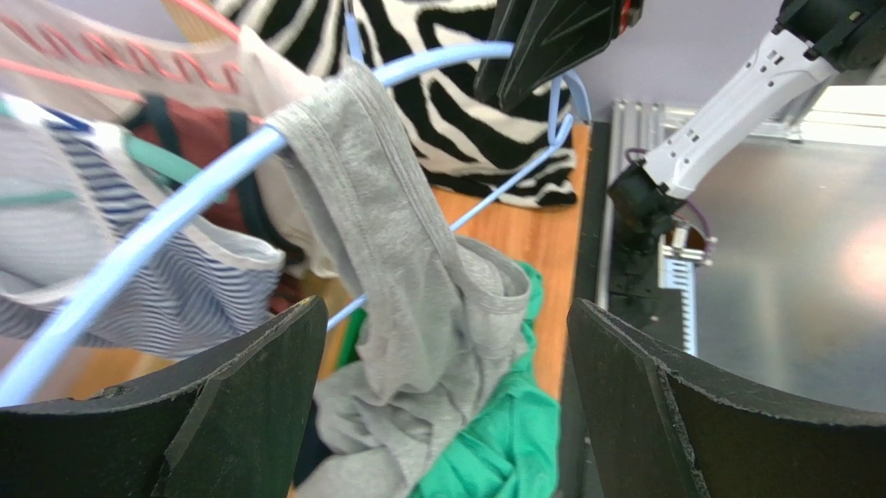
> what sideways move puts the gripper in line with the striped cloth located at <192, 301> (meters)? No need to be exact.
Just about 0.23 meters to the left.
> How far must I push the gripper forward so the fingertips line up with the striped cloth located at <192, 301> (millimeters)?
Something like 140 millimeters.
